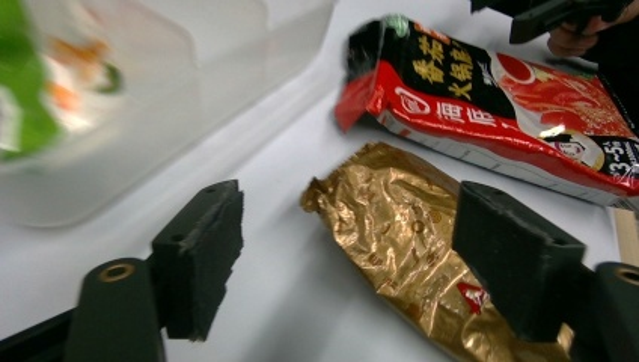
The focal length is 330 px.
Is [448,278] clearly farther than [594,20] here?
No

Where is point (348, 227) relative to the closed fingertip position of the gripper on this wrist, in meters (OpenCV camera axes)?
(0.003, 0.012, 0.029)

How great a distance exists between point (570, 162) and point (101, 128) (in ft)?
0.797

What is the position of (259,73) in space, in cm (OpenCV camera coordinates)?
(-3.5, -6.3, 19.0)

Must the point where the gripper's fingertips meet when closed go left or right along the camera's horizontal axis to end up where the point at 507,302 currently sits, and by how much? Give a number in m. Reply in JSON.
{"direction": "right", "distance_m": 0.035}

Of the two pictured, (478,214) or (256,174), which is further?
(256,174)

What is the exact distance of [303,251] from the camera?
0.521 feet

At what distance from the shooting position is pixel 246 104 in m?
0.202

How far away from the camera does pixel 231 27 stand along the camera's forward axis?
178 mm

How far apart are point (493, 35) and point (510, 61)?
0.401ft

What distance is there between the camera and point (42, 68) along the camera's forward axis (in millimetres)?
121

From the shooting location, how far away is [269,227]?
6.39 inches

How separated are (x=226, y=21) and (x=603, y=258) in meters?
0.261

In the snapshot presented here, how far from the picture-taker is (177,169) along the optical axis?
17.0 centimetres

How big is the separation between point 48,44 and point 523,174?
252mm

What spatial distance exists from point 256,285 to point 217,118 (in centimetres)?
9.5

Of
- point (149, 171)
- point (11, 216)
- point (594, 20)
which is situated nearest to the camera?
point (11, 216)

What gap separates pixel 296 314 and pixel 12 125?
0.126 m

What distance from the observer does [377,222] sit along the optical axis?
146mm

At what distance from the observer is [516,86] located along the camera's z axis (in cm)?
25.1

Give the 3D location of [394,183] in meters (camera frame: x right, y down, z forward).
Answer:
(0.035, 0.001, 0.156)

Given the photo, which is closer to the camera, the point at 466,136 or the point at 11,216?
the point at 11,216

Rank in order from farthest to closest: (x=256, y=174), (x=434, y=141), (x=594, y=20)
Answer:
1. (x=594, y=20)
2. (x=434, y=141)
3. (x=256, y=174)

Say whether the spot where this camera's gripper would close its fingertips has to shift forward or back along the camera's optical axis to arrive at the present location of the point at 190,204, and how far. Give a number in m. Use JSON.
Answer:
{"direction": "back", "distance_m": 0.031}

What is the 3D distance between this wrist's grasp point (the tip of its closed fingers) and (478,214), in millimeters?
42

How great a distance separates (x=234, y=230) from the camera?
0.090 metres

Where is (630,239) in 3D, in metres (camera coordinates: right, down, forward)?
(0.201, 0.037, 0.210)
